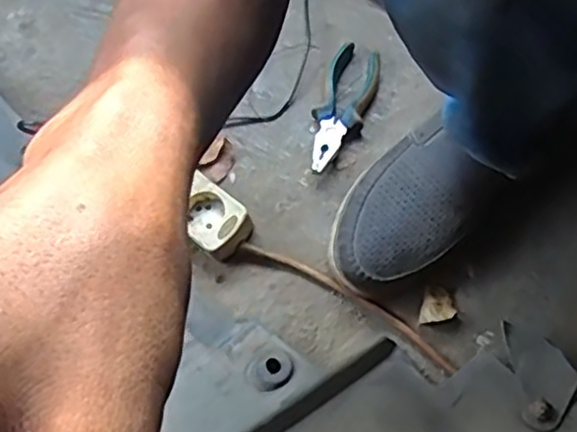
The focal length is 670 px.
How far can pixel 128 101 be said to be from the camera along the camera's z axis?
0.192m

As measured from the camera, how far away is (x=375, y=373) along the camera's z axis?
2.009 ft

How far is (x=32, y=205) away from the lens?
0.157 m

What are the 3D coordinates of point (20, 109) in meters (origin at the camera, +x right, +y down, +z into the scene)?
(-0.278, -0.111, 0.727)

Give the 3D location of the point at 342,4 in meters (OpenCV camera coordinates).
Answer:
(0.060, -0.234, 0.741)

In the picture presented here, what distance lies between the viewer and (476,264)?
63.9cm

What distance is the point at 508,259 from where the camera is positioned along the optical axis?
24.94 inches

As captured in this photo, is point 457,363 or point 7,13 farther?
point 7,13

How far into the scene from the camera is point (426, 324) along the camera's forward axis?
617mm

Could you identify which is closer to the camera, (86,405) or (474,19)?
(86,405)

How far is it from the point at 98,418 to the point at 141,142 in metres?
0.074

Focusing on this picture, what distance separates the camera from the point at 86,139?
0.179 metres

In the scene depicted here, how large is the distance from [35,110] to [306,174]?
0.297 m

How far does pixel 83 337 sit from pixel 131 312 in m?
0.012

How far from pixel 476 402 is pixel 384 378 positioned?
0.085m

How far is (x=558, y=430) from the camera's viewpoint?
55.9cm

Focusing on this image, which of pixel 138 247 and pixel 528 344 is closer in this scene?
pixel 138 247

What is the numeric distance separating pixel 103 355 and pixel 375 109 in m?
0.588

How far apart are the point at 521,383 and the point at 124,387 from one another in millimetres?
507

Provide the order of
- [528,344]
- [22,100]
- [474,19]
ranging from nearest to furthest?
1. [474,19]
2. [528,344]
3. [22,100]

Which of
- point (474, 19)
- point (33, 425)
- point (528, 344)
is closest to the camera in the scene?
point (33, 425)

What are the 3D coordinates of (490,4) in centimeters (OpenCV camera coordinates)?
(7.8, -8.2, 25.5)

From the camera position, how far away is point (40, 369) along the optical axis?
0.457ft
